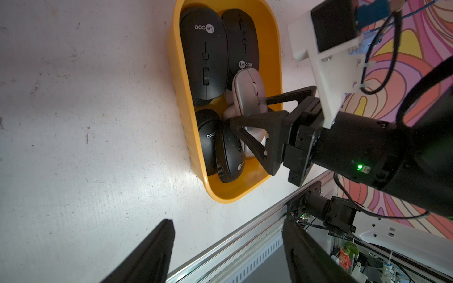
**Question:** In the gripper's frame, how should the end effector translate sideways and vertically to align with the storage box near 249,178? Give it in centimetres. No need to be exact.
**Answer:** Right: 4 cm, then down: 8 cm

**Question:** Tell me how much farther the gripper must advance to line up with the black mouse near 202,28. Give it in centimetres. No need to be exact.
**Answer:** ~14 cm

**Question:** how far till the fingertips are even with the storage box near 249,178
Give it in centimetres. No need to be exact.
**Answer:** ~14 cm

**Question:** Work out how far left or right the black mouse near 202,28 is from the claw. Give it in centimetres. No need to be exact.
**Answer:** Left: 3 cm

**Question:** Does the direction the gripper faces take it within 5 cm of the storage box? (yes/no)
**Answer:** No

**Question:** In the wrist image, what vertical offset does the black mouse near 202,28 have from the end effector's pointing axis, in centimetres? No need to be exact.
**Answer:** Up: 11 cm

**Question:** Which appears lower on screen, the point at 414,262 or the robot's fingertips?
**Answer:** The point at 414,262

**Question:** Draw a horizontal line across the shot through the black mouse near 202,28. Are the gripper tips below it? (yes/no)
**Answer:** Yes

